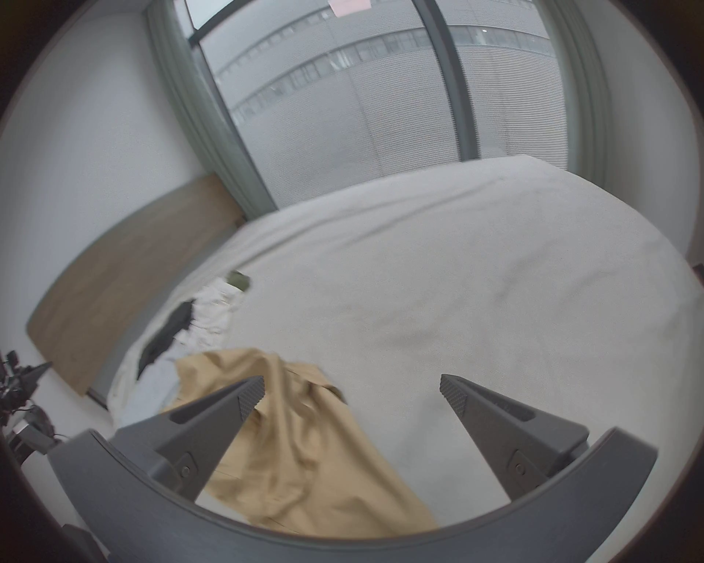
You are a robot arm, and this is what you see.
Can you tell how far the spot at pixel (392, 370) is from the camera? Answer: 21.7 cm
quick q: the spot at pixel (277, 387) farther from cam than the spot at pixel (378, 446)? Answer: Yes
Is it the case that the spot at pixel (492, 281) is closer to the camera than the spot at pixel (209, 330)? Answer: Yes
Between the spot at pixel (332, 246) and the spot at pixel (378, 446), what's the distance? Answer: 45.8 cm
Estimate the true distance between the spot at pixel (209, 330) and the spot at pixel (277, 387). Answer: 32.8 cm
Depth of the spot at pixel (332, 246) from the viewer? Answer: 51.8 cm
What's the straight distance from the spot at pixel (492, 281) over to the spot at pixel (231, 305)? Answer: 58.9 cm
